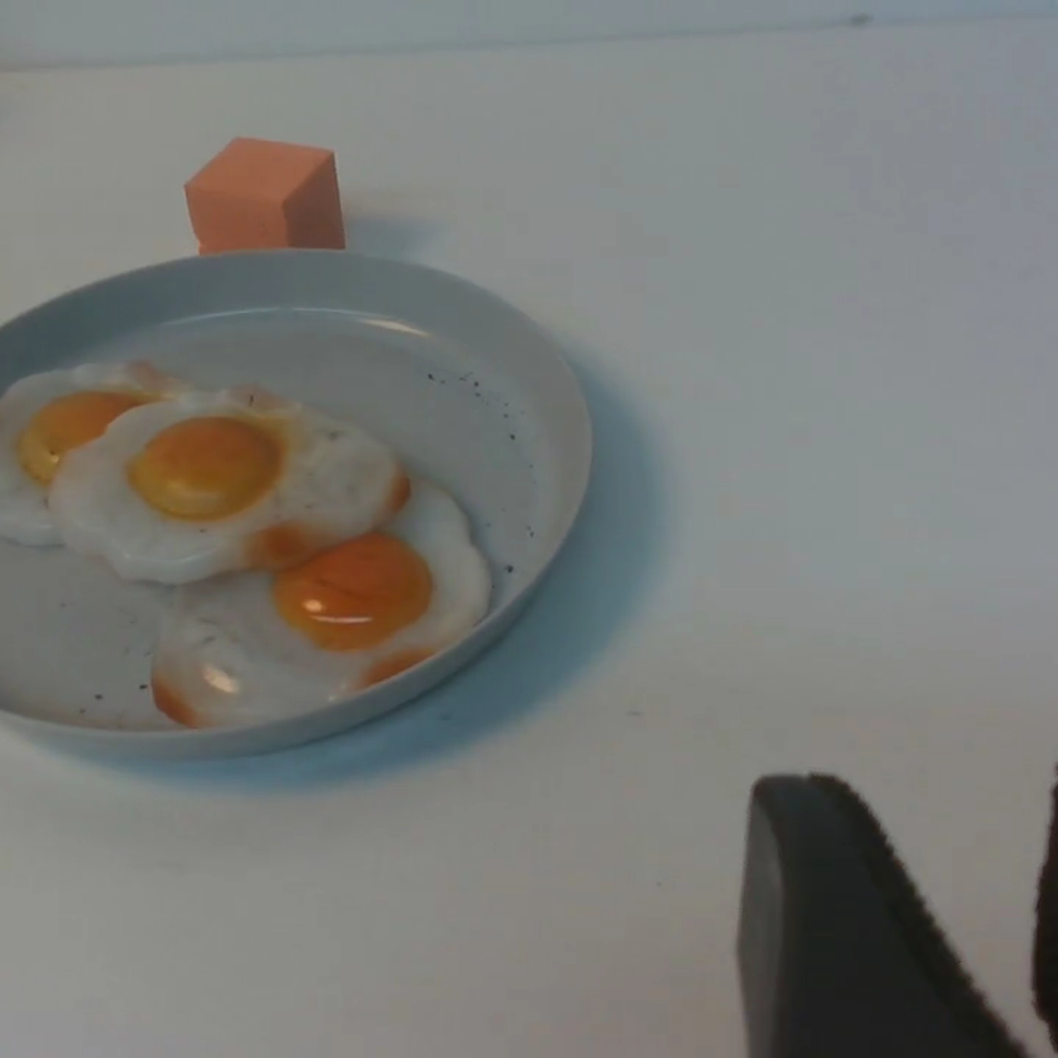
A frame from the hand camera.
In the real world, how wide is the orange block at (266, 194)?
~0.047 m
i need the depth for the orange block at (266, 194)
~0.396 m
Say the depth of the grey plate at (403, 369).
~0.380 m
